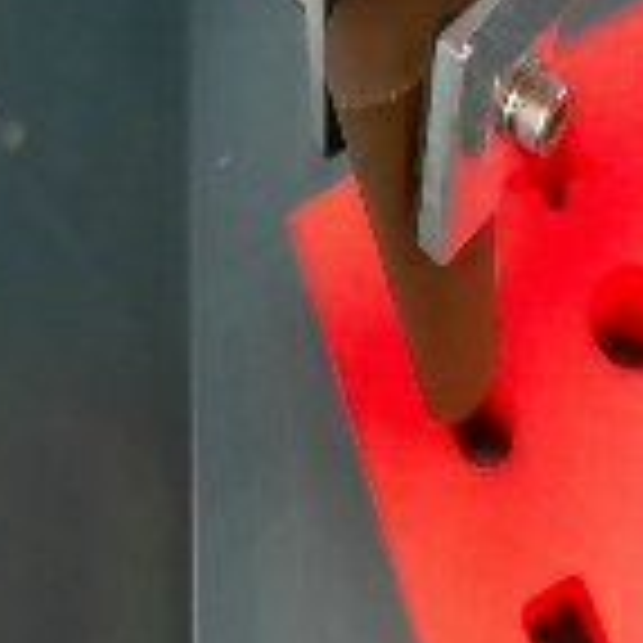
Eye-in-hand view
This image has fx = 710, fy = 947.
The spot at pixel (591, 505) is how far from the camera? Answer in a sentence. Along the camera's viewing axis, the spot at pixel (591, 505) is 25.5 cm out.
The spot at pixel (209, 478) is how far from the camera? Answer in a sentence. Along the camera's viewing axis, the spot at pixel (209, 478) is 35.8 cm out.
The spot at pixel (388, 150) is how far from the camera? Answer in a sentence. Along the camera's viewing axis, the spot at pixel (388, 150) is 12.9 cm out.
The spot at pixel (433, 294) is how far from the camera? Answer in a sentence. Along the camera's viewing axis, the spot at pixel (433, 294) is 17.0 cm out.
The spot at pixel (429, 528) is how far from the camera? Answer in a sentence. Along the camera's viewing axis, the spot at pixel (429, 528) is 27.0 cm out.
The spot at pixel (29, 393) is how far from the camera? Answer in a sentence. Along the camera's viewing axis, the spot at pixel (29, 393) is 29.0 cm out.
